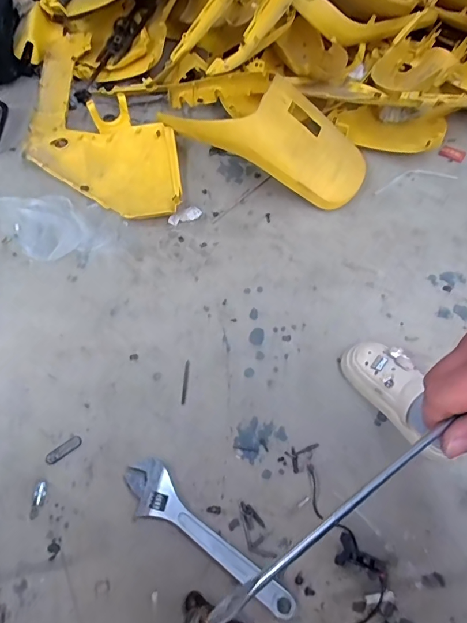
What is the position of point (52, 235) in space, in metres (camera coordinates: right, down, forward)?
(-0.456, -0.191, 1.036)

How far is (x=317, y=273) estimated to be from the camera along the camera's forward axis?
3.256 ft

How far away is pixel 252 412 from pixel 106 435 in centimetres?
28.9

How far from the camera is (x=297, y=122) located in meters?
1.03

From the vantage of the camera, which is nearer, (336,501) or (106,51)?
(336,501)

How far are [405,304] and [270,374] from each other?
0.36 meters

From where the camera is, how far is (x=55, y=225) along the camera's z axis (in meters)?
1.05

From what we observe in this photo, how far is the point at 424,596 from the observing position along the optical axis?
0.67 metres

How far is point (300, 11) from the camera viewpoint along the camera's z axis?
4.173 feet

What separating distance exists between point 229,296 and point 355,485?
47.1 centimetres

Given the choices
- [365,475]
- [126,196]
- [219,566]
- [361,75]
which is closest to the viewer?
[219,566]

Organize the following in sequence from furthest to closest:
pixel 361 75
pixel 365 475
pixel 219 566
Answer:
pixel 361 75 → pixel 365 475 → pixel 219 566

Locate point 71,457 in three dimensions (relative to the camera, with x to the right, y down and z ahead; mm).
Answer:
(-307, 276, 777)

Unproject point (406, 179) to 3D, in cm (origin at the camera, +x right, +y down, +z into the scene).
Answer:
(48.2, -36.8, 114.6)

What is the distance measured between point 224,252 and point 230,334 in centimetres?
22.9

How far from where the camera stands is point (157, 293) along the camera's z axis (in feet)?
3.18

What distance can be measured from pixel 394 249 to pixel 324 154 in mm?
304

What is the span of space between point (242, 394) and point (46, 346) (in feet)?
1.44

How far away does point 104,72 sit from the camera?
137.9 centimetres

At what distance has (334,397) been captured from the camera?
84.1 cm

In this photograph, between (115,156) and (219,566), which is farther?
(115,156)

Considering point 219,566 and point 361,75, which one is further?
point 361,75

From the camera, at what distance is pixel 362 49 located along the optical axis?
1.32 m
